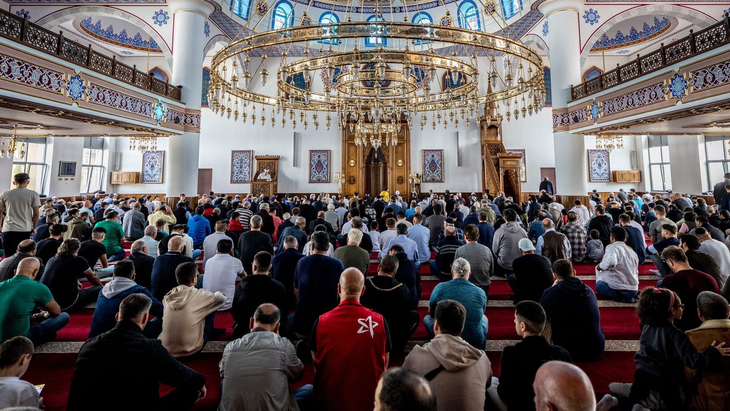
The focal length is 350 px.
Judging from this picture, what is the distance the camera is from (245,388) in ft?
4.85

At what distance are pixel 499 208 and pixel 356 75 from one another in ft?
14.5

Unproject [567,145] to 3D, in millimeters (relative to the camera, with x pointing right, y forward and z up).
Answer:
(5360, 9297, 1588)

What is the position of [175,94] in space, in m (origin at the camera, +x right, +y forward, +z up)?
(-4.85, 8.98, 2.85)

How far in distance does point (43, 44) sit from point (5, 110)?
176cm

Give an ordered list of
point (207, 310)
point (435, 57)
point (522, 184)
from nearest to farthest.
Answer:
point (207, 310)
point (435, 57)
point (522, 184)

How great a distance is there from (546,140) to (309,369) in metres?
13.7

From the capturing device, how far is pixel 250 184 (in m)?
13.6

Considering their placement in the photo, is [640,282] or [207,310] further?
[640,282]

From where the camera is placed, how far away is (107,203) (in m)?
7.61

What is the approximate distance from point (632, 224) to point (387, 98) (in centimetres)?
562

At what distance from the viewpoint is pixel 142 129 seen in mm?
8203

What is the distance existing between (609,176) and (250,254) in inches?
566

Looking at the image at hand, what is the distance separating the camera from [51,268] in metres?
3.05

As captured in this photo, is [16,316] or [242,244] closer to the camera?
[16,316]

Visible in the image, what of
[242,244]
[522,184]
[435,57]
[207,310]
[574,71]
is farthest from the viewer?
[522,184]

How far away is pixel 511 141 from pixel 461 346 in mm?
13427

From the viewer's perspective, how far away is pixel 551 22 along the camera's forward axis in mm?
9617

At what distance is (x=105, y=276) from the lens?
434cm

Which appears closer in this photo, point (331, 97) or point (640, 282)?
point (640, 282)

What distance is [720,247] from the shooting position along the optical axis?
3.21 m

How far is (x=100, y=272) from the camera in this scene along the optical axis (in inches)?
168

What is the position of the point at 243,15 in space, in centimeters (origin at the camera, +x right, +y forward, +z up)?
(-404, 1166, 632)
